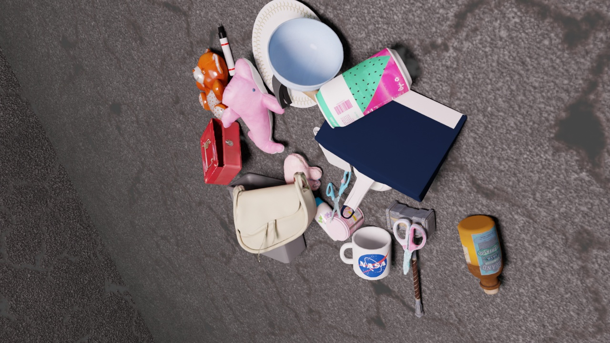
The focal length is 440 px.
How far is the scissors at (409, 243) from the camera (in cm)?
96.0
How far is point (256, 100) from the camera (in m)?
1.022
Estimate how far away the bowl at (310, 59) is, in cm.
87.2
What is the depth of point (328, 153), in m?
0.973
